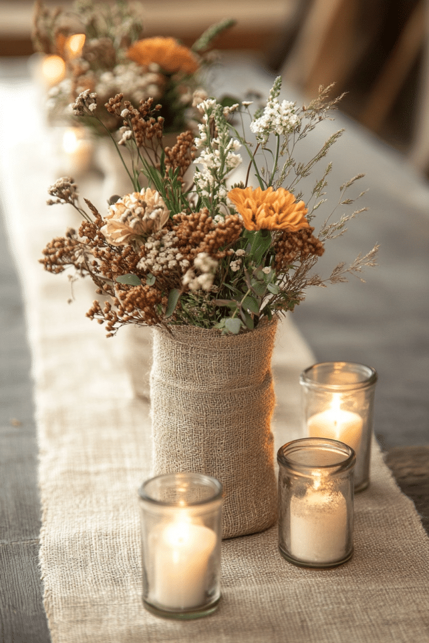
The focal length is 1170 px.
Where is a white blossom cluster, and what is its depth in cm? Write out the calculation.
Location: (214, 155)
Opposite edges: (211, 98), (220, 199)
Size in the image = sqrt((220 - 211)^2 + (199 - 98)^2) = 101 px
Real size: about 7.4 cm
Distance from the camera = focal length * real size / size in the image = 1170 * 7.4 / 101 = 85.7 cm
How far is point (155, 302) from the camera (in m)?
0.848
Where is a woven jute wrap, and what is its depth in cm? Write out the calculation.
Location: (217, 417)
Opposite edges: (192, 326), (250, 532)
Size in the image = sqrt((250 - 192)^2 + (532 - 326)^2) = 214 px
Real size: about 16.4 cm
Distance from the camera = focal length * real size / size in the image = 1170 * 16.4 / 214 = 89.7 cm
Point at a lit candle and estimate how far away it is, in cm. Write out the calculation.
Location: (318, 526)
Opposite edges: (316, 483), (317, 562)
Size in the image = sqrt((317 - 316)^2 + (562 - 483)^2) = 79 px
Real size: about 5.9 cm
Distance from the camera = focal length * real size / size in the image = 1170 * 5.9 / 79 = 87.4 cm
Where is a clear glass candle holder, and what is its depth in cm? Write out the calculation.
Location: (181, 544)
Opposite edges: (181, 473), (181, 617)
Size in the image = 617 - 473 = 144 px
Real size: about 9.9 cm
Distance from the camera = focal length * real size / size in the image = 1170 * 9.9 / 144 = 80.4 cm
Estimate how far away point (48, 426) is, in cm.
112.2
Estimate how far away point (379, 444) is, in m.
1.081
